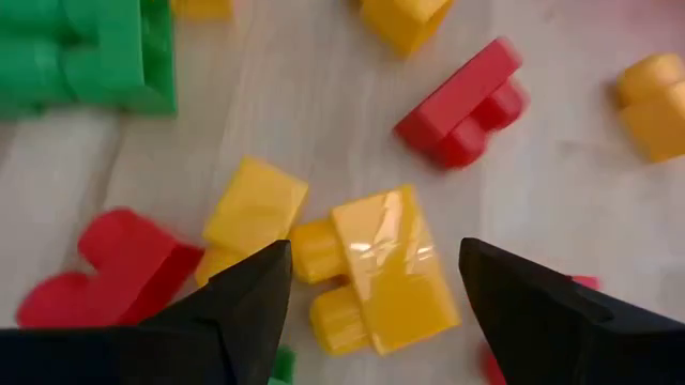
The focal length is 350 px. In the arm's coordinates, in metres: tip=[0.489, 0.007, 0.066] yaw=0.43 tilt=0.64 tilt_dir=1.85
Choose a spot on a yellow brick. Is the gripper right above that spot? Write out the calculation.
Yellow brick: pixel (385, 267)
Spot straight below the gripper: (361, 260)
Offset right in the image ≈ 0.010 m
Offset up in the image ≈ -0.002 m
Image right, in the arm's axes = (cos(yaw), sin(yaw)) = (cos(0.43), sin(0.43)) = (0.909, 0.417)
Image up, in the arm's axes = (-sin(yaw), cos(yaw)) = (-0.417, 0.909)
Move = offset right × image right + offset up × image up = 0.010 × (0.909, 0.417) + (-0.002) × (-0.417, 0.909) = (0.010, 0.002) m
Goal = tip + move = (0.489, 0.007) + (0.010, 0.002) = (0.499, 0.009) m
Distance to move = √(0.010² + 0.002²) = 0.010 m
Lined up (within 0.02 m)? 0.010 < 0.02, so yes
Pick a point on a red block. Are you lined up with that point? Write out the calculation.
Red block: pixel (102, 267)
Spot straight below the gripper: (361, 260)
Offset right in the image ≈ -0.100 m
Offset up in the image ≈ -0.004 m
Image right, in the arm's axes = (cos(yaw), sin(yaw)) = (cos(0.43), sin(0.43)) = (0.909, 0.417)
Image up, in the arm's axes = (-sin(yaw), cos(yaw)) = (-0.417, 0.909)
Move = offset right × image right + offset up × image up = -0.100 × (0.909, 0.417) + (-0.004) × (-0.417, 0.909) = (-0.089, -0.045) m
Goal = tip + move = (0.489, 0.007) + (-0.089, -0.045) = (0.400, -0.038) m
Distance to move = √((-0.089)² + (-0.045)²) = 0.100 m
Lined up (within 0.02 m)? 0.100 ≥ 0.02, so no
